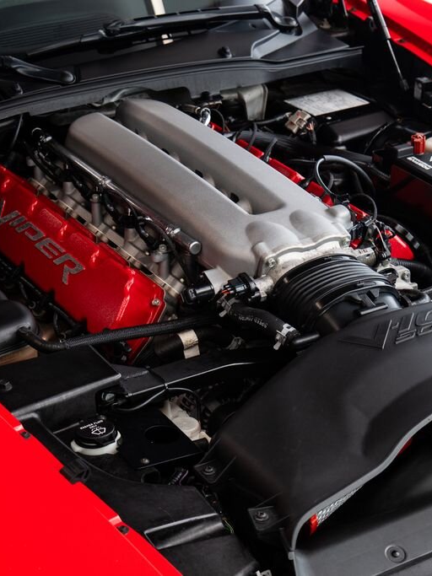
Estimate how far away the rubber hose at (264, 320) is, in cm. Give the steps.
Edges: (224, 301), (291, 343)
Actual span ≈ 10.3 cm
Span in pixels = √((291 - 224)² + (343 - 301)²) = 79 px
Focal length ≈ 1250 px
Distance from the camera = focal length × actual span / span in pixels = 1250 × 10.3 / 79 = 163.0 cm
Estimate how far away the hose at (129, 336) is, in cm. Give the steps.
Edges: (19, 335), (214, 322)
Actual span ≈ 25.6 cm
Span in pixels = √((214 - 19)² + (335 - 322)²) = 195 px
Distance from the camera = focal length × actual span / span in pixels = 1250 × 25.6 / 195 = 164.1 cm
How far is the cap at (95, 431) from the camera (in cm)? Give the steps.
Edges: (73, 442), (115, 426)
Actual span ≈ 5.3 cm
Span in pixels = √((115 - 73)² + (442 - 426)²) = 45 px
Distance from the camera = focal length × actual span / span in pixels = 1250 × 5.3 / 45 = 147.2 cm
